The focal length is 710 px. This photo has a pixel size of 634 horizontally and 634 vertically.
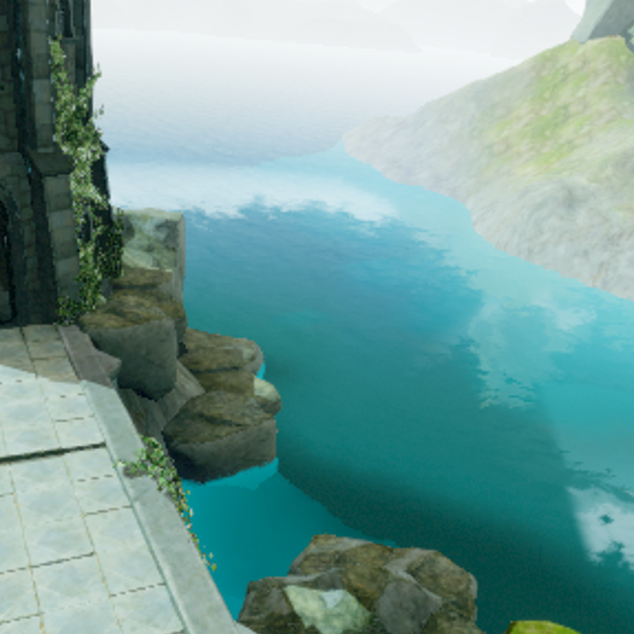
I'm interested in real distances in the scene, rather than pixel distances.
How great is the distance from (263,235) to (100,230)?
143 feet

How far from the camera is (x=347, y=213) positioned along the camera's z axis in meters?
63.7

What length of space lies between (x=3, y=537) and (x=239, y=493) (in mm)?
12845

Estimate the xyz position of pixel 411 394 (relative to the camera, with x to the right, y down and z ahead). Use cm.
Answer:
(531, 468, 4109)

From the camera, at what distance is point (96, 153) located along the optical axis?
20.0 meters

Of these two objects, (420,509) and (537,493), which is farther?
(537,493)

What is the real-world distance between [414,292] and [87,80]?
34.0m

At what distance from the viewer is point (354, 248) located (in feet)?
197

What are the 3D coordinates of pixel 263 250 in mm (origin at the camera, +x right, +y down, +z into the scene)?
(-4865, -5381, 62500)

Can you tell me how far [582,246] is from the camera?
1785 inches

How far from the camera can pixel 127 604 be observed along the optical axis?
9810 millimetres

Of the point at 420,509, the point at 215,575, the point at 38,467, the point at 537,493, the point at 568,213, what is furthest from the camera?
the point at 568,213

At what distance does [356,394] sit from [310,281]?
47.3 ft

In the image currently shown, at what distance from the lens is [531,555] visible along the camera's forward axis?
97.5ft

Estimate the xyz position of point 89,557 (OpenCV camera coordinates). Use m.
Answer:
(-3.66, 3.88, 10.64)

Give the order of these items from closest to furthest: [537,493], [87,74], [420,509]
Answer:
[87,74], [420,509], [537,493]

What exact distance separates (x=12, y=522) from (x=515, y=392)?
30630mm

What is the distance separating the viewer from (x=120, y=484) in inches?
490

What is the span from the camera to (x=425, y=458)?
124 feet

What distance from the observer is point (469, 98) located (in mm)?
70018

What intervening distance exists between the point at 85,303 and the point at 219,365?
26.9ft

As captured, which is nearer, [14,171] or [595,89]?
[14,171]

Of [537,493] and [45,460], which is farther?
[537,493]
